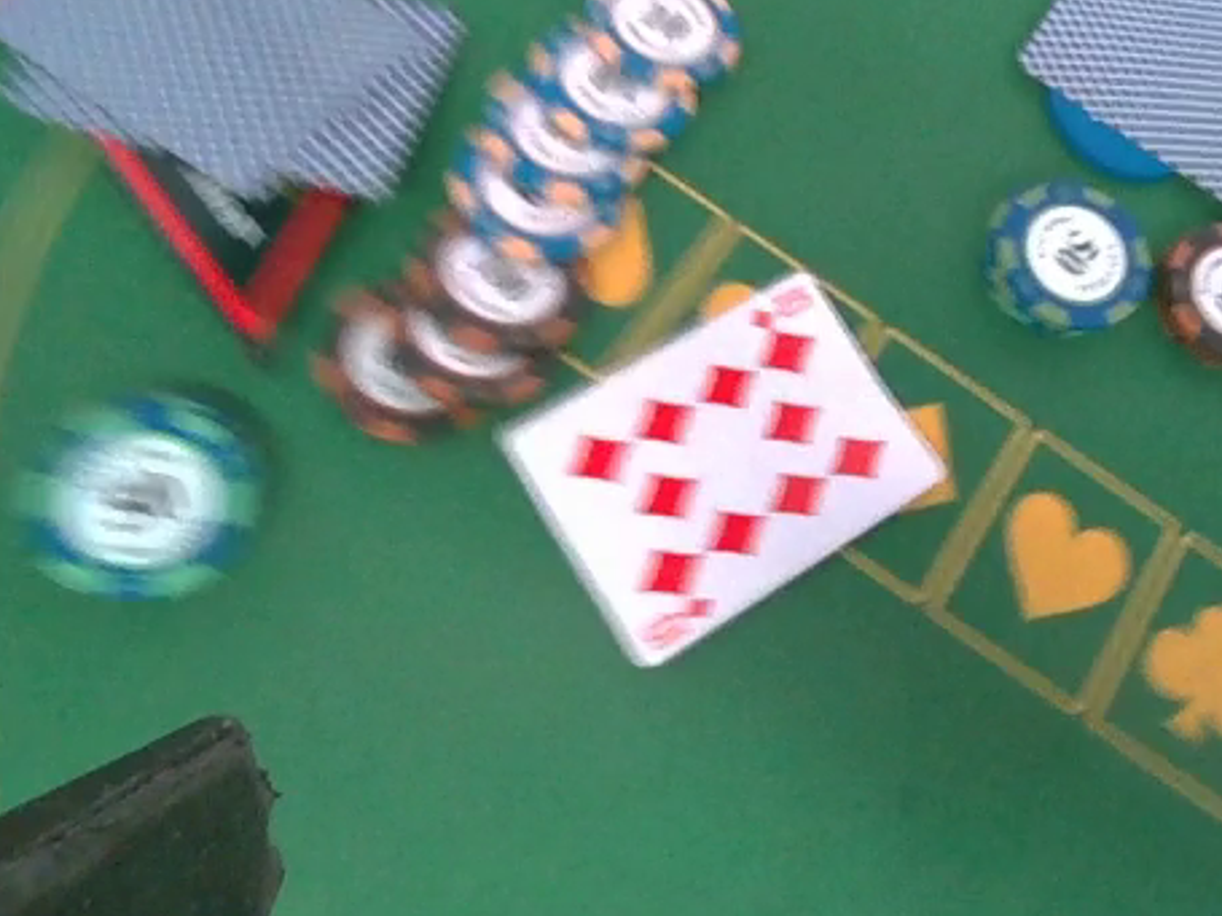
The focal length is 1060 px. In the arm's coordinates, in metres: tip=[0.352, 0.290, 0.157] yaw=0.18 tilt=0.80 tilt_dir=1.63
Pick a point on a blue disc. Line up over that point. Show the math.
Blue disc: at (1099, 146)
Where the gripper would land: (681, 799)
Gap right in the picture ≈ 0.108 m
Gap up in the picture ≈ 0.171 m
Picture right, in the arm's axes = (cos(yaw), sin(yaw)) = (cos(0.18), sin(0.18)) = (0.984, 0.179)
Picture up, in the arm's axes = (-sin(yaw), cos(yaw)) = (-0.179, 0.984)
Move = gap right · picture right + gap up · picture up = 0.108 · (0.984, 0.179) + 0.171 · (-0.179, 0.984) = (0.076, 0.188) m
Goal = tip + move = (0.352, 0.290) + (0.076, 0.188) = (0.428, 0.478) m
Distance to move = √(0.076² + 0.188²) = 0.203 m
Already lined up (within 0.02 m)? 0.203 ≥ 0.02, so no
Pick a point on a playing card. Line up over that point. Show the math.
Playing card: at (745, 449)
Where the gripper would land: (681, 799)
Gap right in the picture ≈ 0.012 m
Gap up in the picture ≈ 0.078 m
Picture right, in the arm's axes = (cos(yaw), sin(yaw)) = (cos(0.18), sin(0.18)) = (0.984, 0.179)
Picture up, in the arm's axes = (-sin(yaw), cos(yaw)) = (-0.179, 0.984)
Move = gap right · picture right + gap up · picture up = 0.012 · (0.984, 0.179) + 0.078 · (-0.179, 0.984) = (-0.002, 0.079) m
Goal = tip + move = (0.352, 0.290) + (-0.002, 0.079) = (0.350, 0.369) m
Distance to move = √((-0.002)² + 0.079²) = 0.079 m
Already lined up (within 0.02 m)? 0.079 ≥ 0.02, so no
